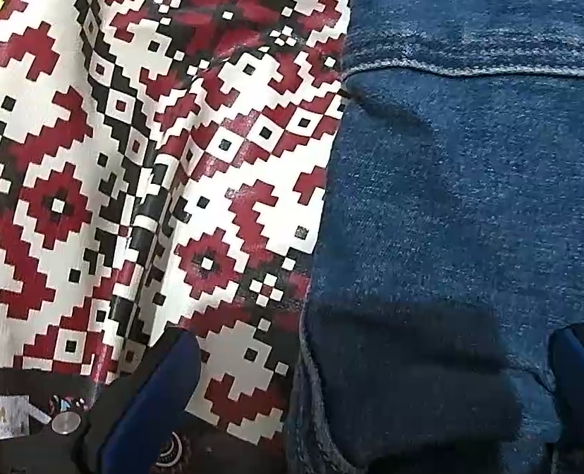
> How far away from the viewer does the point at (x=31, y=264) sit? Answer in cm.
Approximately 10.0 cm
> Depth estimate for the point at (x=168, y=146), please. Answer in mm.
Approximately 127 mm
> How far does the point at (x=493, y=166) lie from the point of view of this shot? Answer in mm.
Approximately 101 mm
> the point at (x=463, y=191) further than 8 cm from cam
Yes
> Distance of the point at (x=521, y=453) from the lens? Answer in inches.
Approximately 3.2 in
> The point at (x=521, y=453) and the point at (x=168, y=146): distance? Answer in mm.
Approximately 127 mm
